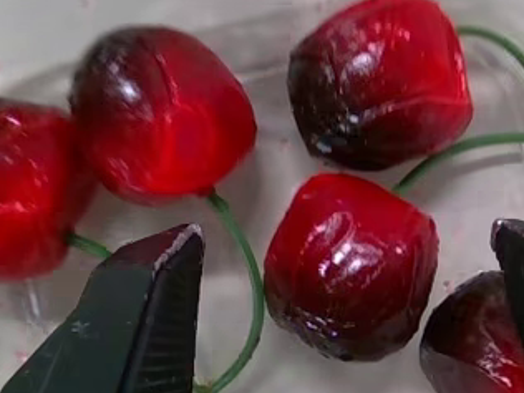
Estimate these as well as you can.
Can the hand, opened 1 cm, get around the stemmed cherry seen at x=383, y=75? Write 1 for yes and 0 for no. 0
